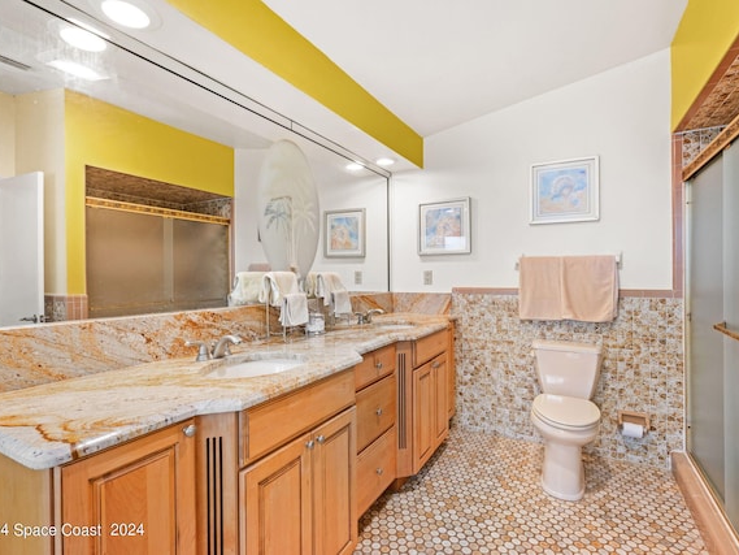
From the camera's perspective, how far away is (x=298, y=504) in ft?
3.93

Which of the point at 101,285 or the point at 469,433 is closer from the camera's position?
the point at 101,285

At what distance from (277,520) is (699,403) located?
2.17 m

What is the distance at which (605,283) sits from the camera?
2283 mm

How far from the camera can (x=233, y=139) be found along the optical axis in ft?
6.15

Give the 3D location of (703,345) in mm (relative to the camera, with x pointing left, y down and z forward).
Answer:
(-1688, 341, 1892)

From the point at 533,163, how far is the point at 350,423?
208cm

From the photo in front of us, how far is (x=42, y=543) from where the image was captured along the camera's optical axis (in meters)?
0.71

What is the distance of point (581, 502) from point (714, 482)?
589 mm

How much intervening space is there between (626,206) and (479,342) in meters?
1.26

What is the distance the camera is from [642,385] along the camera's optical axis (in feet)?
7.38

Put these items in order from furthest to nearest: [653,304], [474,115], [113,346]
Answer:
[474,115] → [653,304] → [113,346]

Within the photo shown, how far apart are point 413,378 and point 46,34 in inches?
78.1

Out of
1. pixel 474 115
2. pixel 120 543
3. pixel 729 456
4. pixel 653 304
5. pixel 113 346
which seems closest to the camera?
pixel 120 543

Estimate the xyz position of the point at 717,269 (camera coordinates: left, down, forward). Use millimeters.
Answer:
(-1582, -35, 1700)

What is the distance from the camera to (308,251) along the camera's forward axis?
2244 millimetres

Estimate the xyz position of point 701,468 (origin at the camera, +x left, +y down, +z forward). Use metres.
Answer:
(-1.71, 0.98, 1.92)

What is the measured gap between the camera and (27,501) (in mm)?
749

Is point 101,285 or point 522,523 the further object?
point 522,523

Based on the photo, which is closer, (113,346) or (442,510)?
(113,346)

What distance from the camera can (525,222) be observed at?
8.44ft

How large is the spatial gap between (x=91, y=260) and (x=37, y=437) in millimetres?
771

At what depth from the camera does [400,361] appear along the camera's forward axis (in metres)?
1.99
